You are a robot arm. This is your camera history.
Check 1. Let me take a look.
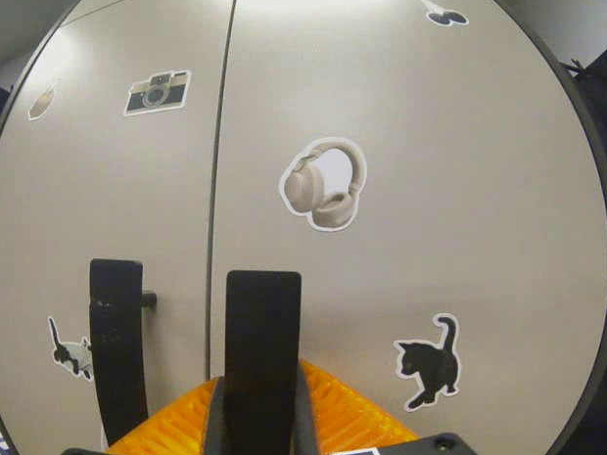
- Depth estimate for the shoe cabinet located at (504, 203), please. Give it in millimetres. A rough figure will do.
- 151mm
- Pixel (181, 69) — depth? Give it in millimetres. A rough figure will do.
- 187mm
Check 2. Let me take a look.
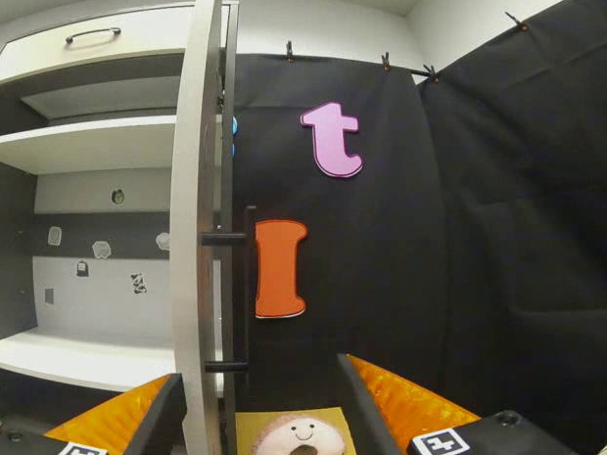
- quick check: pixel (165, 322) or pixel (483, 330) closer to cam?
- pixel (165, 322)
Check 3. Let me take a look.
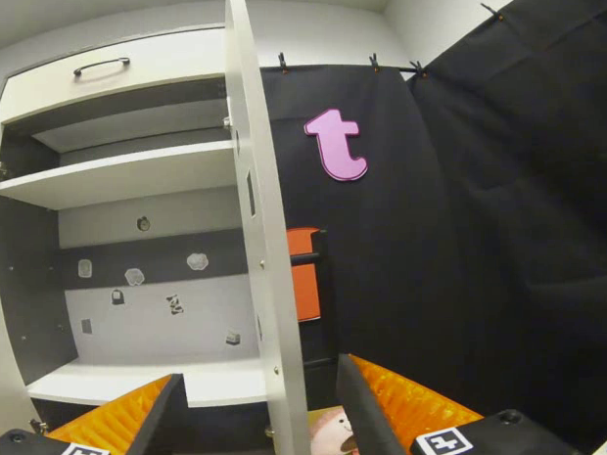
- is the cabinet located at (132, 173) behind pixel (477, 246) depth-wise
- nope
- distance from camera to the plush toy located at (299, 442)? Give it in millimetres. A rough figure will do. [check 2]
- 454mm
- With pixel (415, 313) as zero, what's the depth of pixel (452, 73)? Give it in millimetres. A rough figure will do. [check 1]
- 28mm
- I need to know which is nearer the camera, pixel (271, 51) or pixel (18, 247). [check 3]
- pixel (18, 247)
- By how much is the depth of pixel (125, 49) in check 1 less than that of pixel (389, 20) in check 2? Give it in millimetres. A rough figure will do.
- 1311mm
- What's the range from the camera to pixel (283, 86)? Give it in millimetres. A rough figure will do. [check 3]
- 855mm
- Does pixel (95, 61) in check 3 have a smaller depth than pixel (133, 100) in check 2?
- yep
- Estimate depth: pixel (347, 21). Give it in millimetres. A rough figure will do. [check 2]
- 1413mm
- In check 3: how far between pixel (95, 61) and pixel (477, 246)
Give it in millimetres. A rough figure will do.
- 1070mm
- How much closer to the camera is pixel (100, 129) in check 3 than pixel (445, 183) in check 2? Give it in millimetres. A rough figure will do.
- 432mm
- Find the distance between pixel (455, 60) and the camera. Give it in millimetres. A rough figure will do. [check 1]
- 172mm
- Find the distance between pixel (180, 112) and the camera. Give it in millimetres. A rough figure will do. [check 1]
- 177mm
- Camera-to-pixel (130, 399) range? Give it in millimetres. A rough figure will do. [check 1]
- 99mm
